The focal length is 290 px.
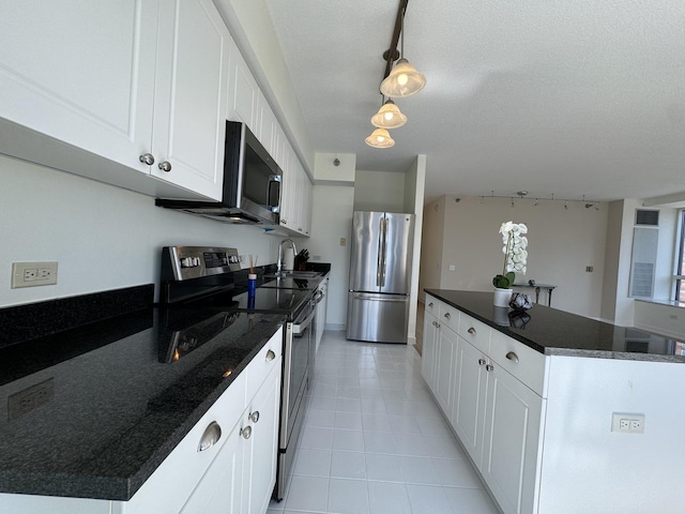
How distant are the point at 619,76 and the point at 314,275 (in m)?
3.21

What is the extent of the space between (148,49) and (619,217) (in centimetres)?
816

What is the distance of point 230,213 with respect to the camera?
5.49ft

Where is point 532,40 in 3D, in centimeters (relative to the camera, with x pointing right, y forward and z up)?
(126, 194, 143)

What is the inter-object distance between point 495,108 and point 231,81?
2.52 meters

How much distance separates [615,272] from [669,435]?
6.61 metres

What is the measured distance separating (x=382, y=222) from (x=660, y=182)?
4.72 meters

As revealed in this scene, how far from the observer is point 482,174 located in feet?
16.3

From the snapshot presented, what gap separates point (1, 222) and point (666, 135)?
514cm

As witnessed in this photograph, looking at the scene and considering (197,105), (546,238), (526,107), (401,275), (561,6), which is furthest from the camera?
(546,238)

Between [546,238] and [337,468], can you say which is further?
[546,238]

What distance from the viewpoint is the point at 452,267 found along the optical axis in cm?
662

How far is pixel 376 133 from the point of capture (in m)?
2.51

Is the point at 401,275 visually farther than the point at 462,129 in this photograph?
Yes

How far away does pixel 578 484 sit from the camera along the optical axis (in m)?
1.15

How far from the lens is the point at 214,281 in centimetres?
184

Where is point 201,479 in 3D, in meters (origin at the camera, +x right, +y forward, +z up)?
(-0.31, 0.65, -0.49)

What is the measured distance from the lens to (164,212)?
1.46m

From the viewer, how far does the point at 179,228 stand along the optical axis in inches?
62.8

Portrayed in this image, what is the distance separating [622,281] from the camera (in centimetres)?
598

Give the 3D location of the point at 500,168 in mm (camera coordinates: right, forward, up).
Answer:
(2499, 4645, 1398)

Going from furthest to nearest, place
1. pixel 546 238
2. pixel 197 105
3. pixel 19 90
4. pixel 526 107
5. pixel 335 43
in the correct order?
1. pixel 546 238
2. pixel 526 107
3. pixel 335 43
4. pixel 197 105
5. pixel 19 90

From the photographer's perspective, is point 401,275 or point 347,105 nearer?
point 347,105
